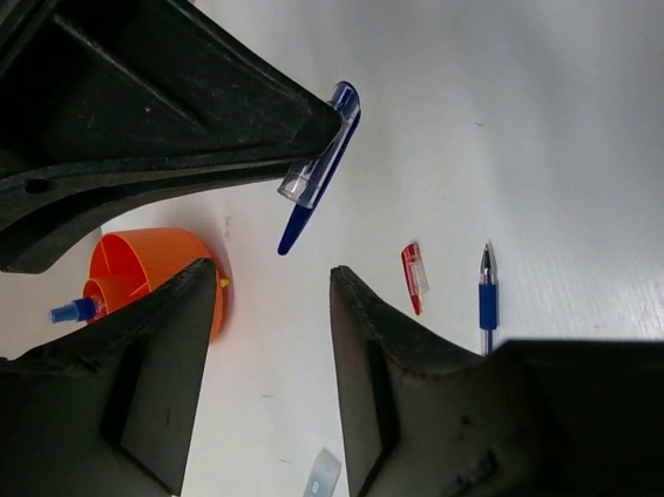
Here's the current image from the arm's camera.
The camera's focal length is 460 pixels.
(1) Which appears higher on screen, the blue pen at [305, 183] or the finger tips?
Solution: The blue pen at [305, 183] is higher in the 2D image.
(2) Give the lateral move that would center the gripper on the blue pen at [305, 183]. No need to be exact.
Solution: Looks like 1 cm to the right.
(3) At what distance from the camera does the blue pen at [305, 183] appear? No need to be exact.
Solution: 13 cm or so.
